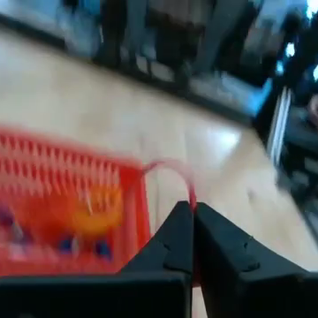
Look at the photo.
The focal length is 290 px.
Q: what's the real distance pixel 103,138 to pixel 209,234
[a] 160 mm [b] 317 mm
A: b
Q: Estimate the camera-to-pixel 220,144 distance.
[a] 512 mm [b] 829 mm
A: a
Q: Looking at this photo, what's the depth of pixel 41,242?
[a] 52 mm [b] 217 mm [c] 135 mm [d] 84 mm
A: b
